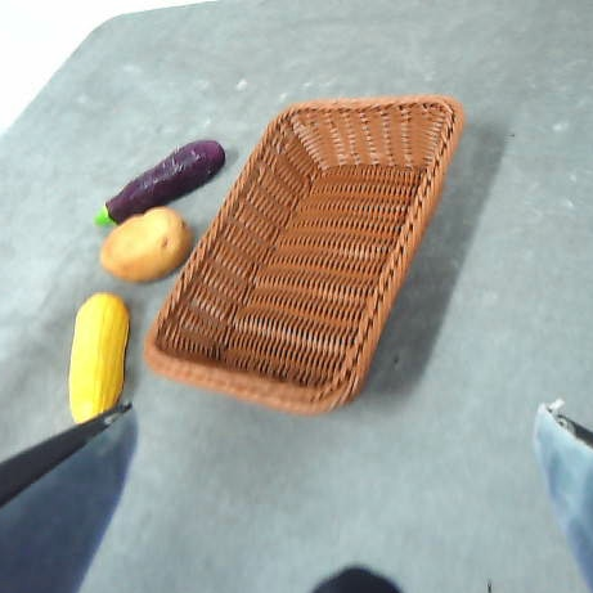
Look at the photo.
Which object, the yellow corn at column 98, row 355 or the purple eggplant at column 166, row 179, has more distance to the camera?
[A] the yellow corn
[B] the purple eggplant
B
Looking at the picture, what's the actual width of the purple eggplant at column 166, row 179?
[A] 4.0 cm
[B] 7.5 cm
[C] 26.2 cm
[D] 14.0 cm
A
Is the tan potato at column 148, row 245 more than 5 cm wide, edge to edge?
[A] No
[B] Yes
B
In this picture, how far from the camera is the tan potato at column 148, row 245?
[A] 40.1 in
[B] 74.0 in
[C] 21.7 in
C
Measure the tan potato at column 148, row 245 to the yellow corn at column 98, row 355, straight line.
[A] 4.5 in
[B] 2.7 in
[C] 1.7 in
A
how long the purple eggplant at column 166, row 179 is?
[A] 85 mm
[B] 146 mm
B
